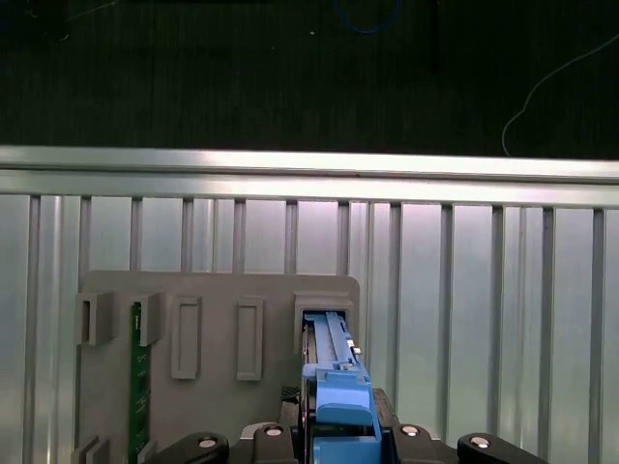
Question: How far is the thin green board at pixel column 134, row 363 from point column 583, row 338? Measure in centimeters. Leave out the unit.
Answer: 33

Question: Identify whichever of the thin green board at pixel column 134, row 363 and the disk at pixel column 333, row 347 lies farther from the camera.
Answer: thin green board

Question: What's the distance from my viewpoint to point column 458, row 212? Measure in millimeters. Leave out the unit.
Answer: 294

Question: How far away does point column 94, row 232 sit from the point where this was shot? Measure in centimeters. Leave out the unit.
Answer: 29

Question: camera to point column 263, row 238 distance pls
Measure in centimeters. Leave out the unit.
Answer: 29

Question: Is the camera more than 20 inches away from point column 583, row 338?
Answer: No

